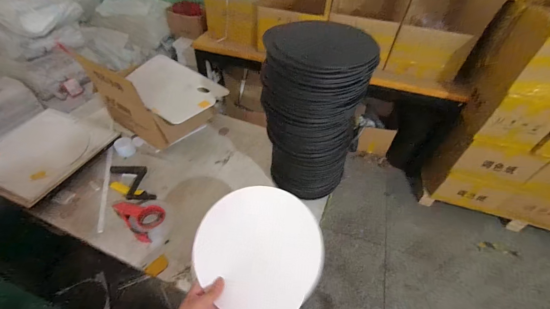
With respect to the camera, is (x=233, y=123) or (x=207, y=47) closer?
(x=233, y=123)

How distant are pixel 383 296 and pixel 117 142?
1.502 m

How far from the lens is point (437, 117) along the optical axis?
1.623m

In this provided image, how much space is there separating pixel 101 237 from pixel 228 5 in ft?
4.826

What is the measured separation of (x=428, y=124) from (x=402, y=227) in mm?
705

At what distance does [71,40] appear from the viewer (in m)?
1.571

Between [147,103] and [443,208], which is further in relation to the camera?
[443,208]

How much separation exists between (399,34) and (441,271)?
1.412 meters

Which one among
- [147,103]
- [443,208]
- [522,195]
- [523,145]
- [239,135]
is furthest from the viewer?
[443,208]

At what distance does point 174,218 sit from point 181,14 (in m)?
1.941

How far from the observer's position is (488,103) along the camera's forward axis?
131.8 cm

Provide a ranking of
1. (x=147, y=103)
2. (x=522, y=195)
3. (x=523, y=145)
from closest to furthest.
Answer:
(x=147, y=103) → (x=523, y=145) → (x=522, y=195)

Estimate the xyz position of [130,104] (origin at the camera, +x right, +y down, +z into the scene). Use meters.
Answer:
(-0.527, -0.181, 0.924)

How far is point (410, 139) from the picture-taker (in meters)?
1.838

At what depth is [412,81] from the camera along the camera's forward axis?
1.557 metres

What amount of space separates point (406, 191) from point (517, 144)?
0.703 meters

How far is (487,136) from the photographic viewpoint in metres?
1.321

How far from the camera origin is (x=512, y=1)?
1209 millimetres

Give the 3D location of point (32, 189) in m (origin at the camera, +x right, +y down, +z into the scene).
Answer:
(-0.758, 0.110, 0.795)

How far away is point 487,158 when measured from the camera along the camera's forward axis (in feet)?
4.572

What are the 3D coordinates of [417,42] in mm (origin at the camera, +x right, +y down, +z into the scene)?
(812, -639, 1447)

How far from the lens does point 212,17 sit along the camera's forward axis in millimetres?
1681

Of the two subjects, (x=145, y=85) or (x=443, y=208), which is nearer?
(x=145, y=85)
